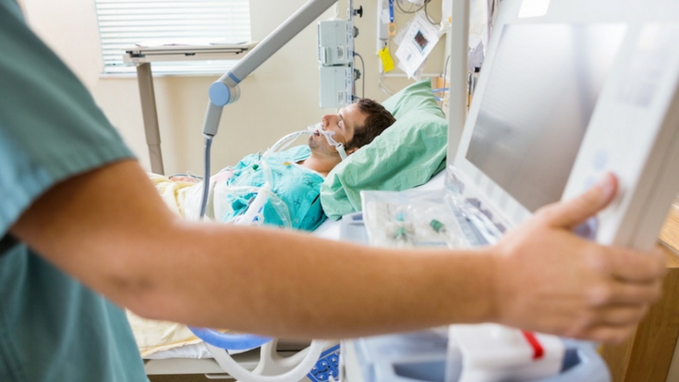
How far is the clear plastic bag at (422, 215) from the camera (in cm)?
70.5
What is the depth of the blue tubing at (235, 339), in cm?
113.9
